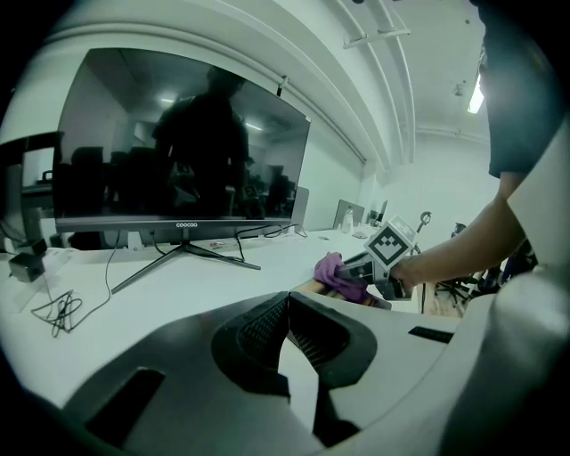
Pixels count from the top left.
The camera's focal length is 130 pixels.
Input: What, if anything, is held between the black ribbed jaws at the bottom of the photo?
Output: Nothing is held between the black ribbed jaws.
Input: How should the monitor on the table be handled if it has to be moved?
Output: Hold it by its frame or stand, without pressing the screen
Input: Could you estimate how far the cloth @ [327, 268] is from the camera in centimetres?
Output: 31.7cm
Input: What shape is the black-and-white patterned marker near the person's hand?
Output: Square
